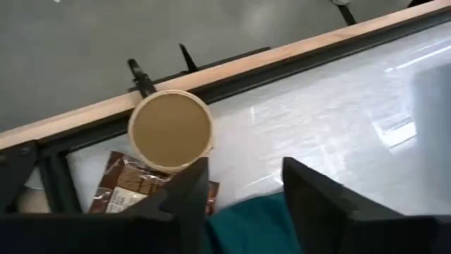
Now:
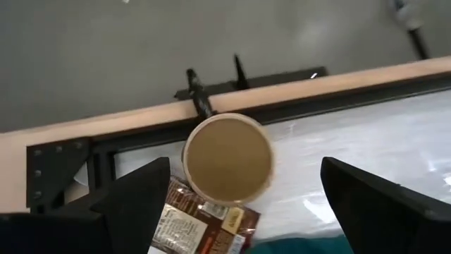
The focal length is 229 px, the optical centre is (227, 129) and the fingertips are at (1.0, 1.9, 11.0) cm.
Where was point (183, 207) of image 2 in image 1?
[146, 191]
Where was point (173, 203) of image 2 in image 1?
[136, 189]
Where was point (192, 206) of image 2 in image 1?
[153, 188]
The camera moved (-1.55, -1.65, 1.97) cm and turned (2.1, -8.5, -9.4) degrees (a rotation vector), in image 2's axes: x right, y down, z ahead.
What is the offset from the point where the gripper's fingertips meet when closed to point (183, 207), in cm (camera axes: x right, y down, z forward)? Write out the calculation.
Same point in image 1: (146, 191)
Lens distortion: small
With the camera's turn undone = (146, 191) rotated by (-2.1, 8.5, 9.4) degrees = (173, 186)
Disparity in y = 186 - 207 = -21 px
Pixels from centre = 186 - 129 = 57 px
Depth = (focal length * move down - pixels from centre * move ahead) / disparity = (229 * (-1.65) - 57 * 1.97) / (-21) = (-377.85 - 112.29) / (-21) = -490.14 / (-21) = 23.3 cm
Right of the camera = (x - centre x) * depth / focal length = (183 - 227) * 23.3 / 229 = -4.5 cm
Down from the camera = (y - centre y) * depth / focal length = (207 - 129) * 23.3 / 229 = 7.9 cm
From the fingertips = (right, down, depth) - fingertips = (-4.5, 7.9, 23.3) - (1.0, 1.9, 11.0) = (-5.5, 6.0, 12.3) cm
Would closing now pinch that exact spot? no
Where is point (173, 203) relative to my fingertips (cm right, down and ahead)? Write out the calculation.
Same point in image 1: (136, 189)
Lens distortion: small
With the camera's turn undone = (136, 189) rotated by (-2.1, 8.5, 9.4) degrees = (164, 182)
Disparity in y = 182 - 203 = -21 px
Pixels from centre = 182 - 129 = 53 px
Depth = (focal length * move down - pixels from centre * move ahead) / disparity = (229 * (-1.65) - 53 * 1.97) / (-21) = (-377.85 - 104.41) / (-21) = -482.26 / (-21) = 23.0 cm
Right of the camera = (x - centre x) * depth / focal length = (173 - 227) * 23.0 / 229 = -5.4 cm
Down from the camera = (y - centre y) * depth / focal length = (203 - 129) * 23.0 / 229 = 7.4 cm
From the fingertips = (right, down, depth) - fingertips = (-5.4, 7.4, 23.0) - (1.0, 1.9, 11.0) = (-6.4, 5.5, 12.0) cm
Would closing now pinch that exact spot? no
